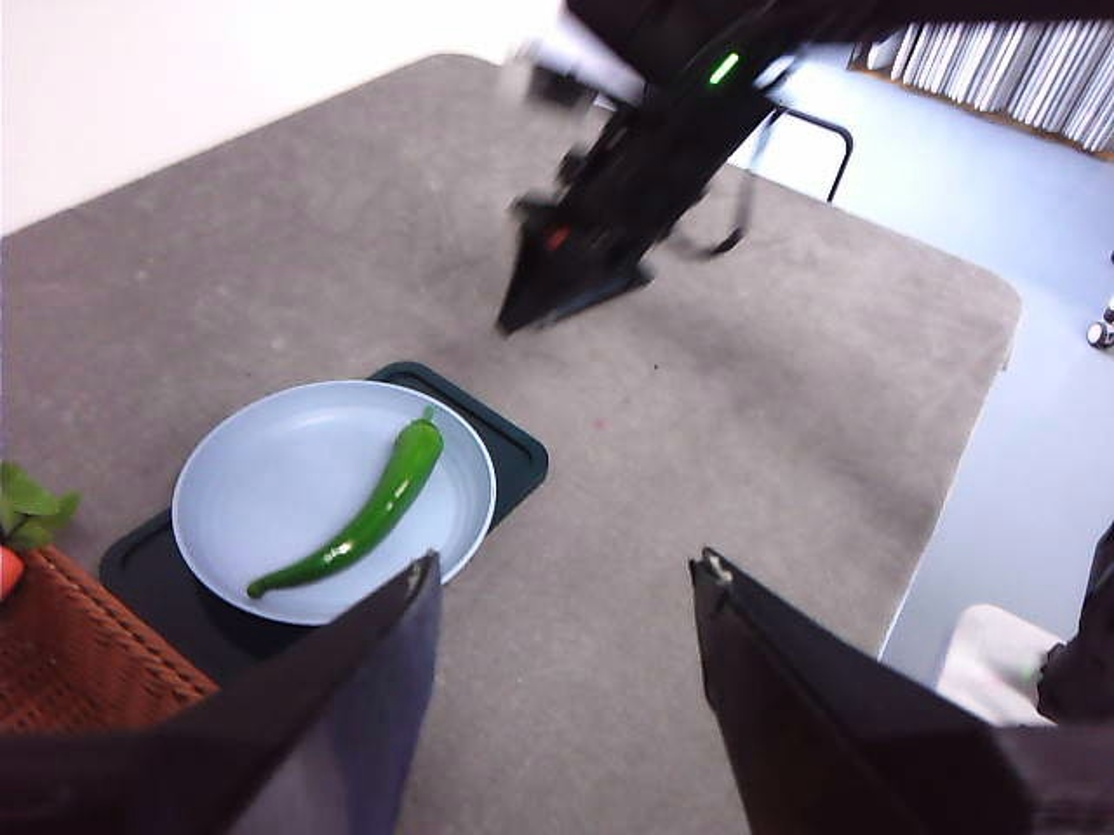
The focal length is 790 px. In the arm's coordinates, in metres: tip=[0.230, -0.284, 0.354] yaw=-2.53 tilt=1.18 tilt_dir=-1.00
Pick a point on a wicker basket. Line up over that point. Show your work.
Wicker basket: pixel (82, 665)
Spot straight below the gripper: below the picture
Offset right in the picture ≈ -0.238 m
Offset up in the picture ≈ 0.148 m
Picture right, in the arm's axes = (cos(yaw), sin(yaw)) = (cos(-2.53), sin(-2.53)) = (-0.819, -0.574)
Picture up, in the arm's axes = (-sin(yaw), cos(yaw)) = (0.574, -0.819)
Move = offset right * picture right + offset up * picture up = -0.238 * (-0.819, -0.574) + 0.148 * (0.574, -0.819) = (0.280, 0.015) m
Target = tip + move = (0.230, -0.284) + (0.280, 0.015) = (0.510, -0.269) m
Distance to move = sqrt(0.280^2 + 0.015^2) = 0.280 m
Lined up before the move (within 0.02 m)? 0.280 >= 0.02, so no
